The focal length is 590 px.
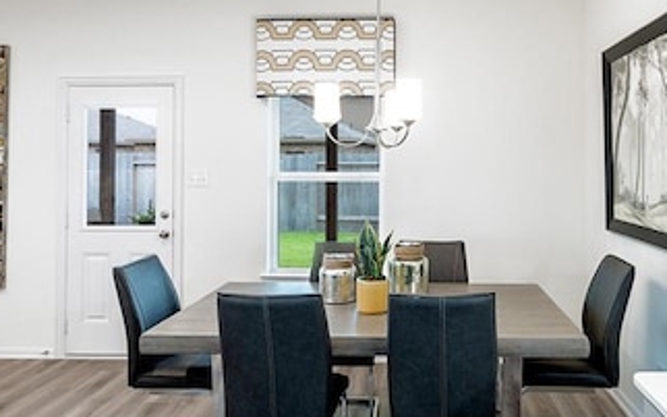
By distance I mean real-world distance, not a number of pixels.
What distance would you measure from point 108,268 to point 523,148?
3.11 meters

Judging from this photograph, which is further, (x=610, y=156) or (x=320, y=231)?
(x=320, y=231)

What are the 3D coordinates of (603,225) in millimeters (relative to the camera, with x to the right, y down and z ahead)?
(1733, 107, 3591)

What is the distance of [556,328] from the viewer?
7.65ft

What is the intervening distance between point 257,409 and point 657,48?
243 centimetres

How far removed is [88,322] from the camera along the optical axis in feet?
15.0

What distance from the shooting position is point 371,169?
169 inches

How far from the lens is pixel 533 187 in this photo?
4037mm

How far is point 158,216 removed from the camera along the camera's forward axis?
446cm

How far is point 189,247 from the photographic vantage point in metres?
4.42

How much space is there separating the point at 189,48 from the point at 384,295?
2.63 m

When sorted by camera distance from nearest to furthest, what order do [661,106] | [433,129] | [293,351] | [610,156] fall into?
[293,351]
[661,106]
[610,156]
[433,129]

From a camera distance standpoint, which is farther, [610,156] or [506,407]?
[610,156]

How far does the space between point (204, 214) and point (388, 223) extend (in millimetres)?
1328

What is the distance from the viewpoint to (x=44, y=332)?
462 cm

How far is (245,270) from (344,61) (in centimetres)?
165

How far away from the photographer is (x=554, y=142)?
4006 mm

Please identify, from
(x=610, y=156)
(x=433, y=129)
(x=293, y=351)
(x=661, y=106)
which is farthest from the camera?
(x=433, y=129)

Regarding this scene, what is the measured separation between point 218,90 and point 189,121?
306 millimetres

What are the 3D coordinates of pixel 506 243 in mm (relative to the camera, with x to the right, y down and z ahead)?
(1237, 250, 4076)

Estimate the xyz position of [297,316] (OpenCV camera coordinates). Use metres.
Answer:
(-0.12, 0.40, 2.23)

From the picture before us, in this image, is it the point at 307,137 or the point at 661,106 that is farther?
the point at 307,137

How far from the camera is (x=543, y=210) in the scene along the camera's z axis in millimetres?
4025
